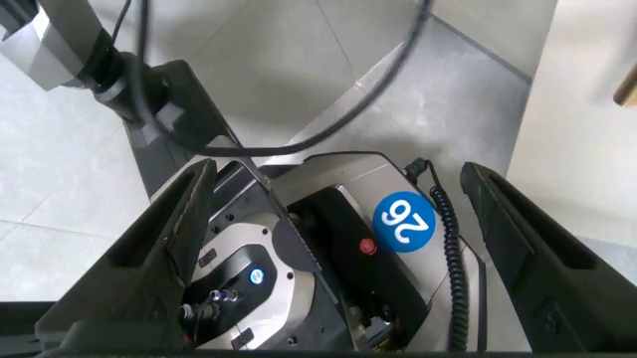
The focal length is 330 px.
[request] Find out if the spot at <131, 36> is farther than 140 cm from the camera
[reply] No
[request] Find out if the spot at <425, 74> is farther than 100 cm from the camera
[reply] No
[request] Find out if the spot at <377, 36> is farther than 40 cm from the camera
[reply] Yes
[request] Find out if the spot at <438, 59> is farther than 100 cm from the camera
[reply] No
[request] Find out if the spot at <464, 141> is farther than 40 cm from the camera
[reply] Yes
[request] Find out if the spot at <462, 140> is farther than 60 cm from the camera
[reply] Yes
